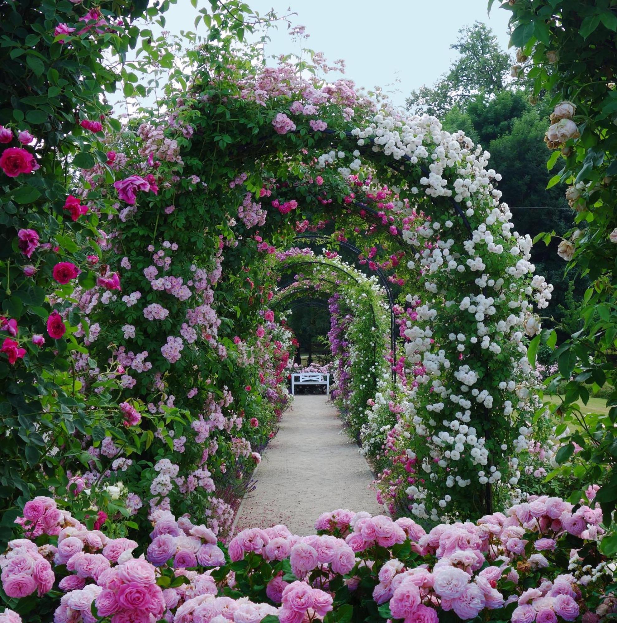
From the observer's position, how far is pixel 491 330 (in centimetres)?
408

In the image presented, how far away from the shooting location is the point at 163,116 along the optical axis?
392cm

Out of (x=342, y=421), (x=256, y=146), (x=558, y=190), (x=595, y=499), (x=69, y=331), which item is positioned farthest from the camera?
(x=558, y=190)

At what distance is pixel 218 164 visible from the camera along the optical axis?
3936 mm

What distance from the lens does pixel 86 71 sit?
1.78 metres

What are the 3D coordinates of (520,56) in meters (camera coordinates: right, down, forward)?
(0.59, -0.71, 1.75)

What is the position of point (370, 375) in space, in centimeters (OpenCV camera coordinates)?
(93, 97, 946)

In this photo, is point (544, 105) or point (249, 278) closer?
point (249, 278)

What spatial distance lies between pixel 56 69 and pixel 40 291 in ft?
2.04

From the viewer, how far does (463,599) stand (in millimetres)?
1518

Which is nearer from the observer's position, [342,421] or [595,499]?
[595,499]

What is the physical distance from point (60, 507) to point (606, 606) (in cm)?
174

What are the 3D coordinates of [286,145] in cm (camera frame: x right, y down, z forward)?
(-14, -106, 400)

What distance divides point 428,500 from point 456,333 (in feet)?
3.85

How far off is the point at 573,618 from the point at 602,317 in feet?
2.51

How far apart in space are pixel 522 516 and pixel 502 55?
84.5 ft

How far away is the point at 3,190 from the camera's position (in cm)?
169

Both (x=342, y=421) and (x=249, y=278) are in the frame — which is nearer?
(x=249, y=278)

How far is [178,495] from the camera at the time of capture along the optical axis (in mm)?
3811

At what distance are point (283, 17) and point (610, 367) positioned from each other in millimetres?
2907

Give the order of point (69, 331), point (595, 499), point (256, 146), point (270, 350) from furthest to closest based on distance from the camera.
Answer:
point (270, 350)
point (256, 146)
point (69, 331)
point (595, 499)

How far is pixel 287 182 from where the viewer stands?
529 cm

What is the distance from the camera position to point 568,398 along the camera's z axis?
5.30 ft
